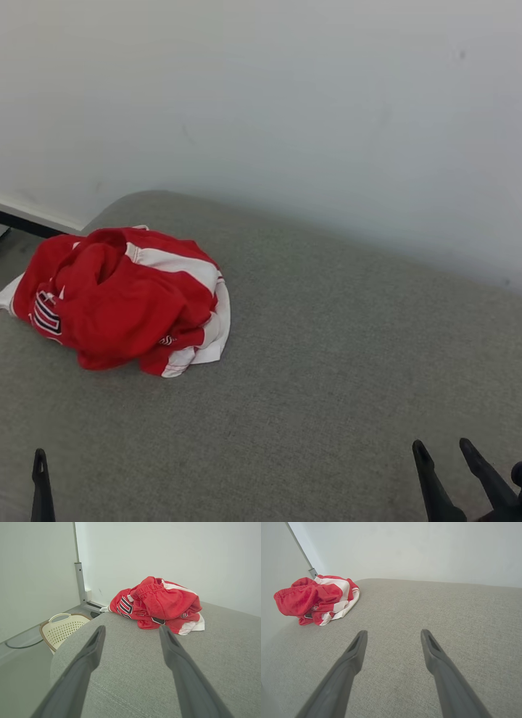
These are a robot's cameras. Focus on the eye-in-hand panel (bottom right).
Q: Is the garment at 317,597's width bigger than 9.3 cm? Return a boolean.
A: true
